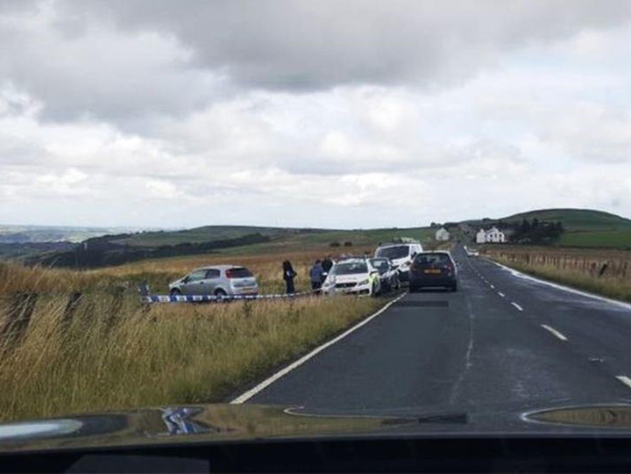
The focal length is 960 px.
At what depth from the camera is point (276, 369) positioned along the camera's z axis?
42.7ft

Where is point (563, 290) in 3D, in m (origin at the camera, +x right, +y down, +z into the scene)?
(9.64, 2.10, 37.24)

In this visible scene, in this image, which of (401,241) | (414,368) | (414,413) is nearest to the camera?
(414,413)

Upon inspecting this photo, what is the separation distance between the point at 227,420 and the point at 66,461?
113cm

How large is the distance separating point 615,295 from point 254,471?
31232 millimetres

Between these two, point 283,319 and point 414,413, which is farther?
point 283,319

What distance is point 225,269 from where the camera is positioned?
120 ft

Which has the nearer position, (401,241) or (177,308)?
(177,308)

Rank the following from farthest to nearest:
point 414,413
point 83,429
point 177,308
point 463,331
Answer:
point 177,308 > point 463,331 > point 414,413 > point 83,429

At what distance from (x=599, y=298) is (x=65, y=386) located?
2557 centimetres

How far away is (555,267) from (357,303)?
3633cm

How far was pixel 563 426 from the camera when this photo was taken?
13.5 ft

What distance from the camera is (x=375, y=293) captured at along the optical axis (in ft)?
111

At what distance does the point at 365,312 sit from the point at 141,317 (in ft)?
37.1

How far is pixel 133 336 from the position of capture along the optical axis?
1287 cm

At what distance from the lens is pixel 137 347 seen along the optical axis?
41.3 ft

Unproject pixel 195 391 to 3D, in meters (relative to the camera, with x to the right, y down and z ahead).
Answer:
(-1.28, 1.64, 10.37)

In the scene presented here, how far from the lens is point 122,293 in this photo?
14.8 meters

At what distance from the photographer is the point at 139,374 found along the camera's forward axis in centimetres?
1121

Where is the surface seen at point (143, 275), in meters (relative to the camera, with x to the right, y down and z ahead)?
(-9.09, 2.01, 51.37)

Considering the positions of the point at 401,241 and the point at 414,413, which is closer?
the point at 414,413

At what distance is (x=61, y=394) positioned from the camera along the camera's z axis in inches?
368

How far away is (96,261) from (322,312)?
517 cm
